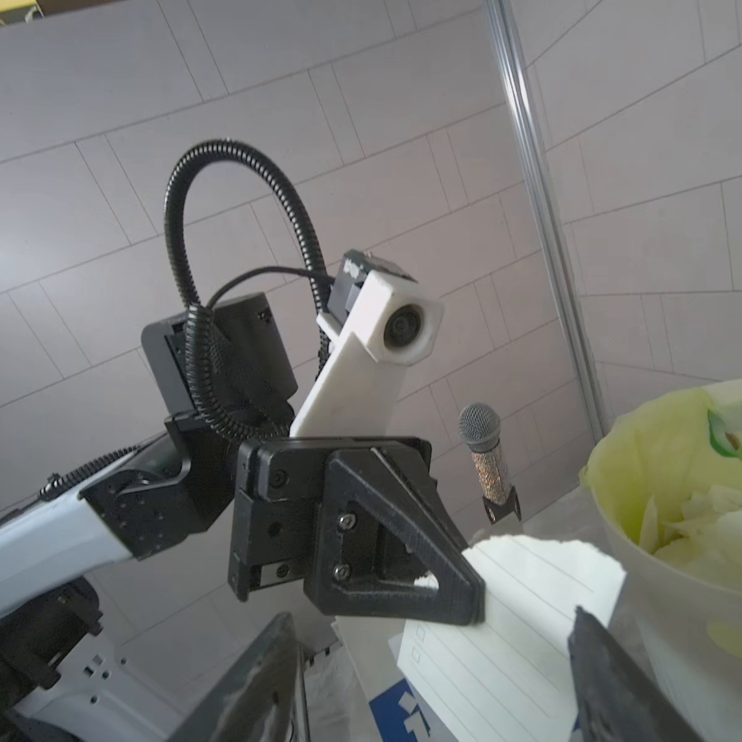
- With a dark bar growing down from the image's top, would the silver-headed microphone at [477, 421] stay uncovered longer than the lined receipt slip at [489, 673]?
= no
- Does `assert z(the lined receipt slip at [489, 673]) <= z(the silver-headed microphone at [477, 421])` pass, with z the distance along the camera's optical axis?
= yes
- If the camera may only move in a straight line, which of the lined receipt slip at [489, 673] or the silver-headed microphone at [477, 421] is the longer trip to bump?
= the silver-headed microphone
